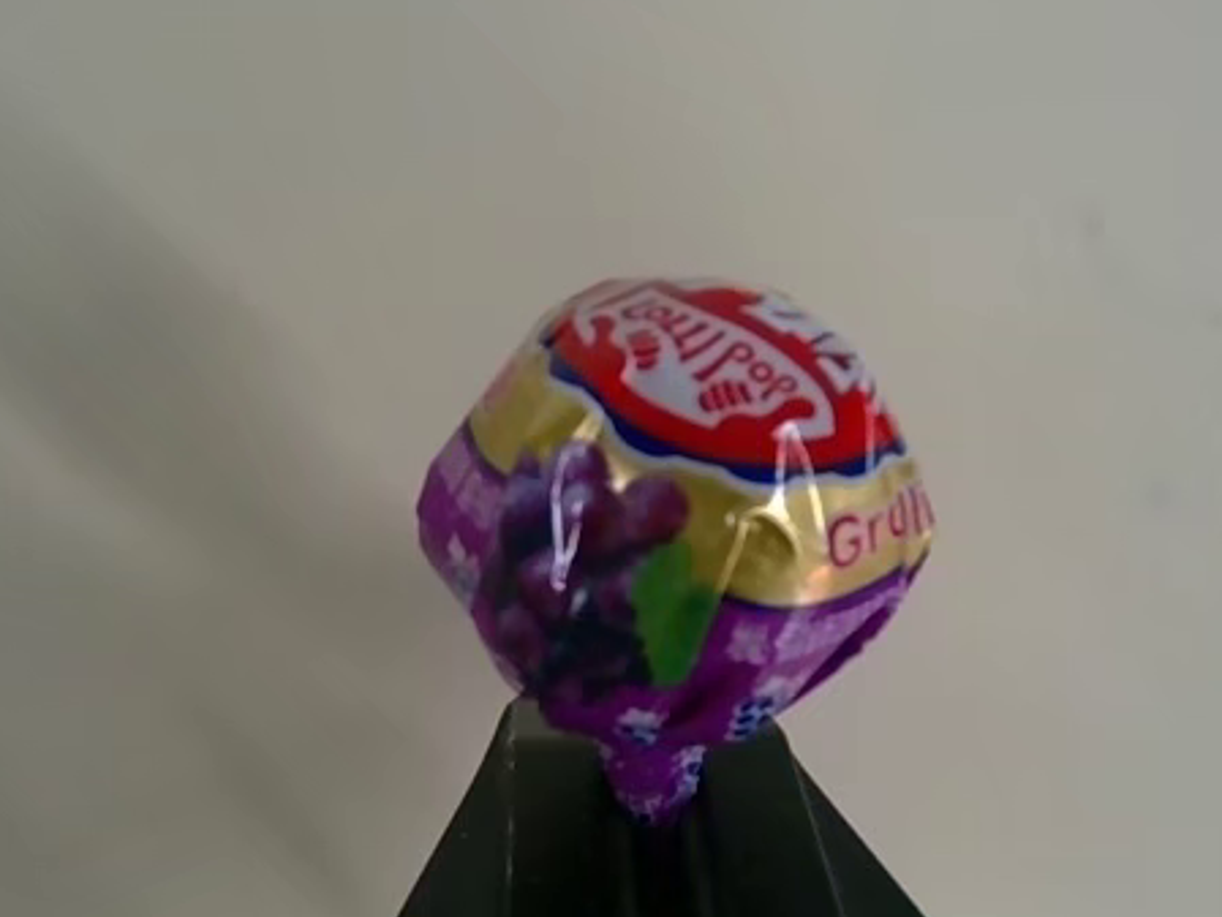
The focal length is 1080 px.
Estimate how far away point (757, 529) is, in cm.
6.2
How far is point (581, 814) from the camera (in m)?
0.072
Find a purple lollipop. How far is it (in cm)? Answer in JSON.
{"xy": [670, 512], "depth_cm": 6.2}
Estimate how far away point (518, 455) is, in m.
0.065
